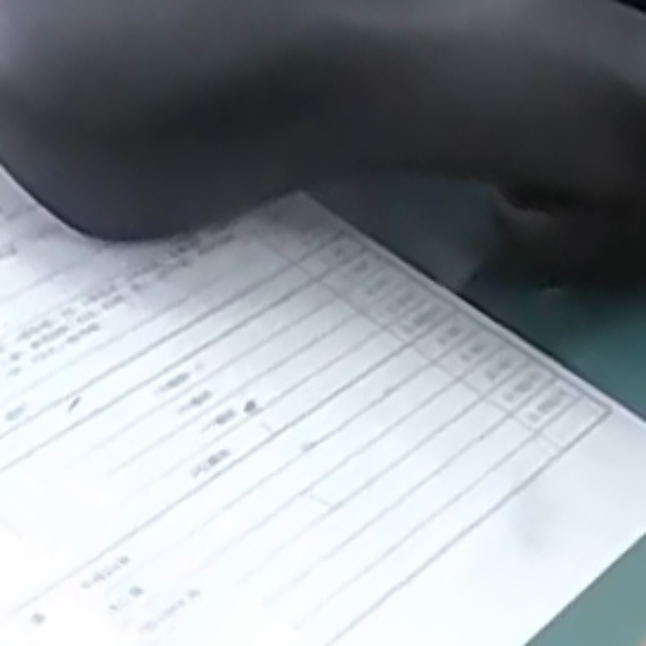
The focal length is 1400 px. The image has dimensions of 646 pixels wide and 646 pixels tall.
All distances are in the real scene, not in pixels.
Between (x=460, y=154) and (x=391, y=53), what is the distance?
39 mm

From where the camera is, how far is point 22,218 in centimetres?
47.3

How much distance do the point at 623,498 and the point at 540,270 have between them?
98 millimetres

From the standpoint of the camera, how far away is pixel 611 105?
431mm

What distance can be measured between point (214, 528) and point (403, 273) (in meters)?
0.13

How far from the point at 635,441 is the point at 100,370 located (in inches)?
6.55

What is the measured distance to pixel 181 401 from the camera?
0.42m

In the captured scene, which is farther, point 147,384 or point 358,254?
point 358,254

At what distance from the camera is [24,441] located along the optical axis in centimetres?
40.2

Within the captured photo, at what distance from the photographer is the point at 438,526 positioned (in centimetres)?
40.0

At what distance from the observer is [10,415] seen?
1.342 ft

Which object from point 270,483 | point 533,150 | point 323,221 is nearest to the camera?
point 270,483

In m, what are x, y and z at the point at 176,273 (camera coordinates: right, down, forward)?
(-0.049, -0.016, 0.468)

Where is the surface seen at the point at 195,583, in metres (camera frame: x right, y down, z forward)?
(-0.034, 0.069, 0.367)

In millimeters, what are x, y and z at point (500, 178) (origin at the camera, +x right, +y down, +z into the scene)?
(56, -45, 455)

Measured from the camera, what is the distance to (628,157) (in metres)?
0.44

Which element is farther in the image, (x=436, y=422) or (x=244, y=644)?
(x=436, y=422)

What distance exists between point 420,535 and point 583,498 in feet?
0.17

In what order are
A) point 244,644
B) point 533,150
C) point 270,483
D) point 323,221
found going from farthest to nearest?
point 323,221 > point 533,150 > point 270,483 > point 244,644

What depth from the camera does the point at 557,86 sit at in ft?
1.43

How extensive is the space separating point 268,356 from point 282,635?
0.340 feet

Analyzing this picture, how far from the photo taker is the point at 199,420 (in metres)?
0.42

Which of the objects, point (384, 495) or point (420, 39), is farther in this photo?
point (420, 39)
